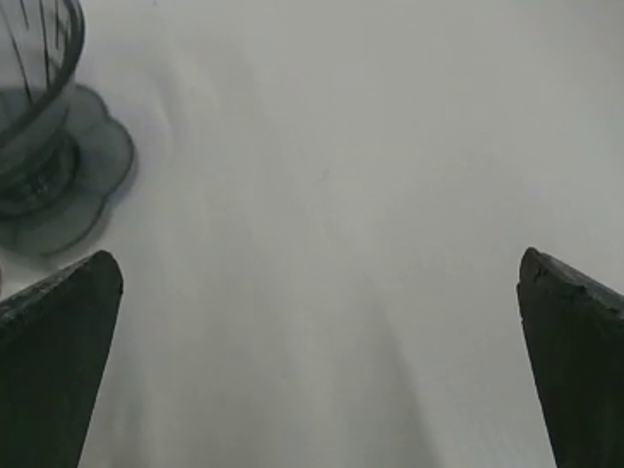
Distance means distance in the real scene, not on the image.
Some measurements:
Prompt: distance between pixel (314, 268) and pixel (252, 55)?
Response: 12.3 cm

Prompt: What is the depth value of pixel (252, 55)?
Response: 33.4 cm

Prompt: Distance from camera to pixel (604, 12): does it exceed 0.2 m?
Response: Yes

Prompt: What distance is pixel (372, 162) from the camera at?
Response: 29.7 cm

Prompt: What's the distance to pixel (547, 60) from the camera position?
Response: 31.7 cm

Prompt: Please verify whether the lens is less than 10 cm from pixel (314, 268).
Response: No

